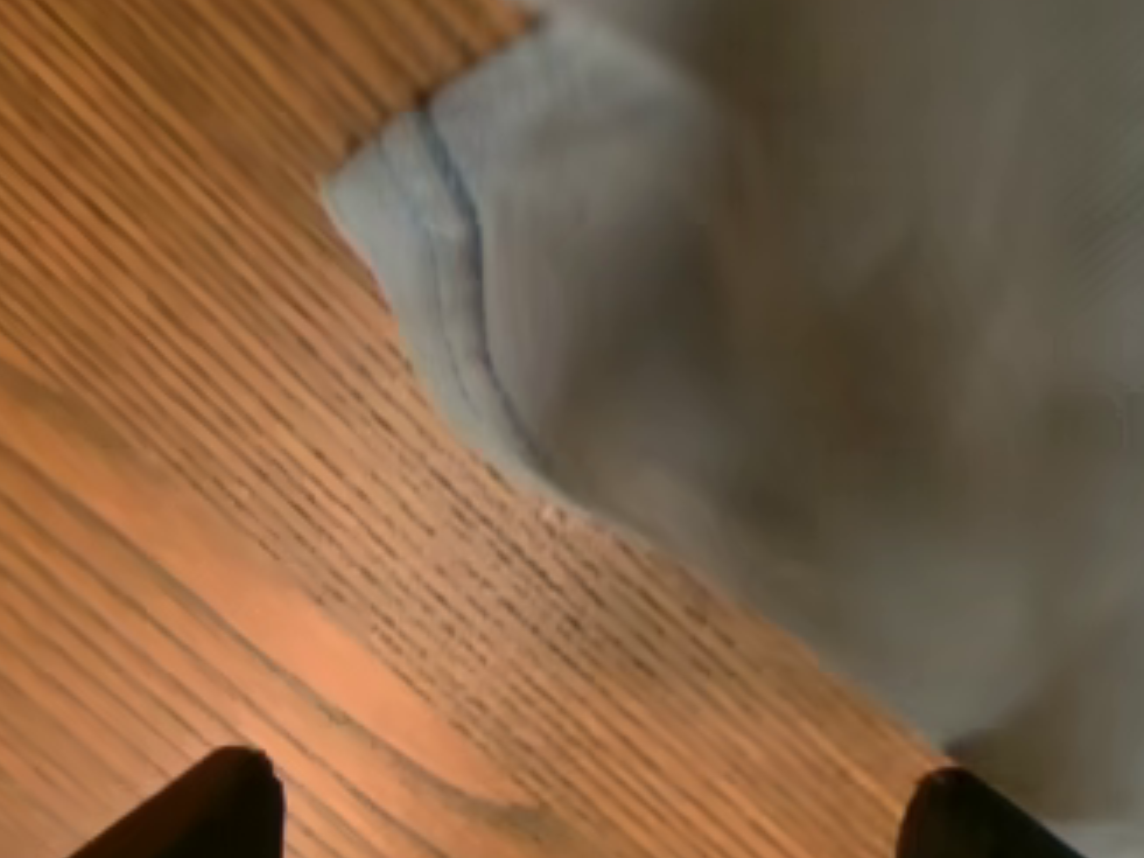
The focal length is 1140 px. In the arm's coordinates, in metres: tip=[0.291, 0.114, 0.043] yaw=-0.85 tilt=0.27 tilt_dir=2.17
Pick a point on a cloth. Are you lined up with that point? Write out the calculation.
Cloth: at (1051, 243)
Spot straight below the gripper: (701, 524)
Offset right in the image ≈ 0.034 m
Offset up in the image ≈ 0.039 m
Image right, in the arm's axes = (cos(yaw), sin(yaw)) = (cos(-0.85), sin(-0.85)) = (0.660, -0.751)
Image up, in the arm's axes = (-sin(yaw), cos(yaw)) = (0.751, 0.660)
Move = offset right * image right + offset up * image up = 0.034 * (0.660, -0.751) + 0.039 * (0.751, 0.660) = (0.052, 0.000) m
Goal = tip + move = (0.291, 0.114) + (0.052, 0.000) = (0.343, 0.114) m
Length of the move = sqrt(0.052^2 + 0.000^2) = 0.052 m
Lined up (within 0.02 m)? 0.052 >= 0.02, so no
